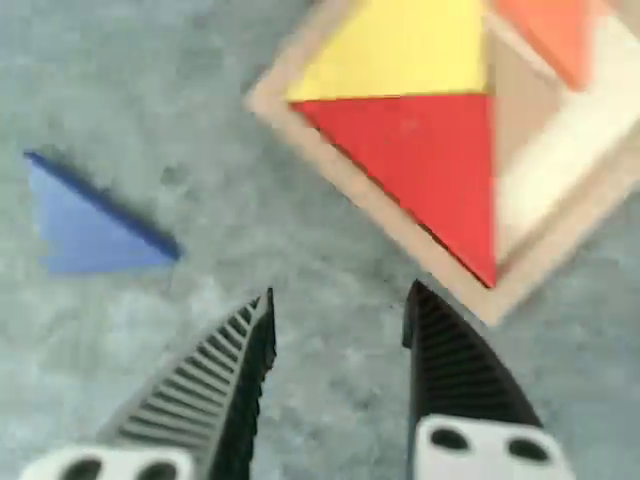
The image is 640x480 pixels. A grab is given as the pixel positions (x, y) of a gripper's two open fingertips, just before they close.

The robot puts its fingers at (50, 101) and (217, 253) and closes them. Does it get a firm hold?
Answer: No

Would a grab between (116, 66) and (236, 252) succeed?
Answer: No

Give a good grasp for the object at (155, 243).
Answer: [[61, 297], [108, 163]]

